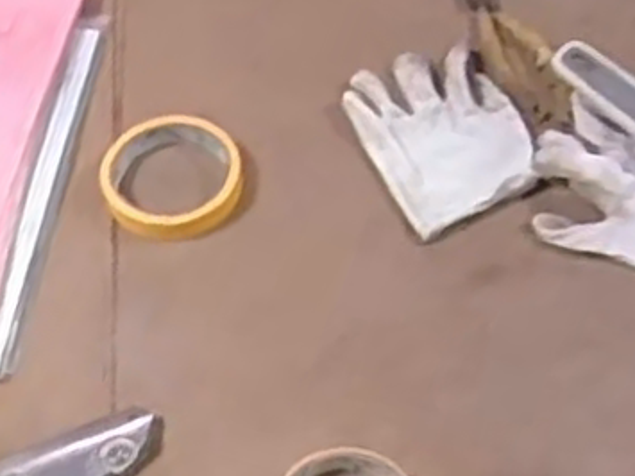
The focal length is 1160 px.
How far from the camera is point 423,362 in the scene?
2.370ft

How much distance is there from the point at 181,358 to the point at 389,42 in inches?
11.54

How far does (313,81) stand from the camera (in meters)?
0.85

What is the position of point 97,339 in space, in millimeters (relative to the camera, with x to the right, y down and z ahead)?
(-142, 65, 740)

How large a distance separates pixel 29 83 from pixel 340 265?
0.28m

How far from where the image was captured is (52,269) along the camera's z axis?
2.540ft

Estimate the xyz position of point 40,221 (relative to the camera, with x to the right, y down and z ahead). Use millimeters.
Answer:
(-191, -12, 793)

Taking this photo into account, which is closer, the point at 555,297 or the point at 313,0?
the point at 555,297

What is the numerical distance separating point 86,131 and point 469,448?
0.37 metres

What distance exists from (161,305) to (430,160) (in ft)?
0.68

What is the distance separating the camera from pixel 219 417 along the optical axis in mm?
706

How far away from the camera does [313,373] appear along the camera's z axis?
720mm

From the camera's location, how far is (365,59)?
856 millimetres

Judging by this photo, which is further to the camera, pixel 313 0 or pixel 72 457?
pixel 313 0

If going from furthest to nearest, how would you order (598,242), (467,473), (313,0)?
(313,0) > (598,242) > (467,473)

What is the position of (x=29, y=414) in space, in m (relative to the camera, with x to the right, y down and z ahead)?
(-0.178, 0.109, 0.709)

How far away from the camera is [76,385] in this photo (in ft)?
2.37

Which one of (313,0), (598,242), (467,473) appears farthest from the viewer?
(313,0)

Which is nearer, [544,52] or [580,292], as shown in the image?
[580,292]

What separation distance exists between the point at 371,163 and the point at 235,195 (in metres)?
0.10

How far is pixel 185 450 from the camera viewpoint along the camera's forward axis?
2.276 ft

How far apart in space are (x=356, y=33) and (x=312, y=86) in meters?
0.05

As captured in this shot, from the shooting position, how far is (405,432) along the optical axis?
699 millimetres
